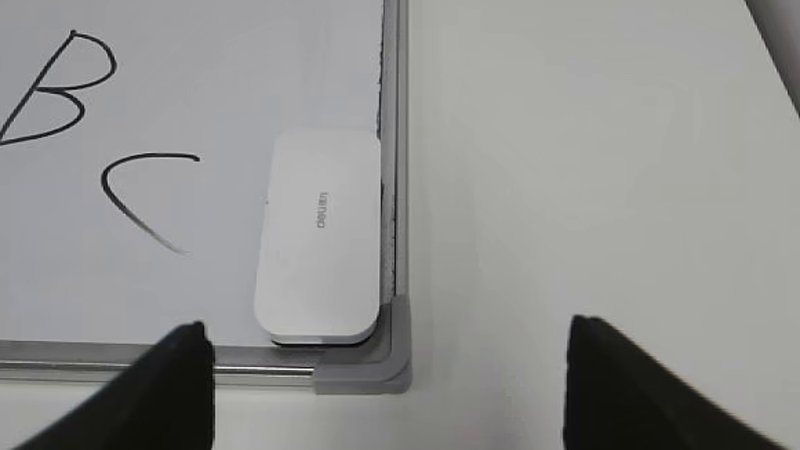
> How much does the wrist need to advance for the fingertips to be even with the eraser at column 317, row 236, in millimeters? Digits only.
219
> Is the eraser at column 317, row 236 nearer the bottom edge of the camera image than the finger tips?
no
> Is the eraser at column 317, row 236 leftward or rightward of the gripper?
left
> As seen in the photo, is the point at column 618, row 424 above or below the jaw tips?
below
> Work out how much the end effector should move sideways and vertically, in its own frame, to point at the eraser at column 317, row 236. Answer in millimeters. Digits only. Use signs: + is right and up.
[-33, -78]
